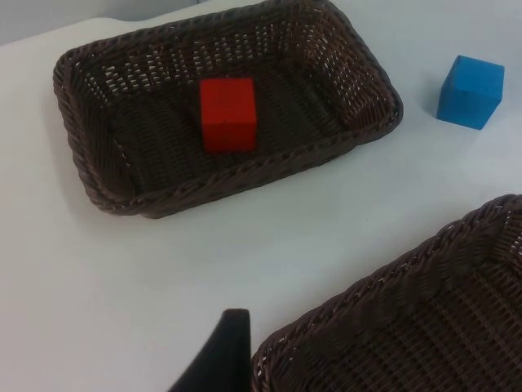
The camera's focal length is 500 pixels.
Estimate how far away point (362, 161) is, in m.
0.514
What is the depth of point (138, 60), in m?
0.496
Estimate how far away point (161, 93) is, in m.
0.524
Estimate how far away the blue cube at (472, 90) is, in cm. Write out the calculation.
Real size ≈ 6.6 cm
Edge pixels: (463, 125), (480, 61)
Apparent size = √((480 − 463)² + (125 − 61)²) = 66 px
Distance = focal length × real size / apparent size = 500 × 6.6 / 66 = 50.0 cm
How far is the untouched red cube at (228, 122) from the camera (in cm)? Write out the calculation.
Real size ≈ 6.8 cm
Edge pixels: (227, 79), (230, 151)
Apparent size = √((230 − 227)² + (151 − 79)²) = 72 px
Distance = focal length × real size / apparent size = 500 × 6.8 / 72 = 47.2 cm
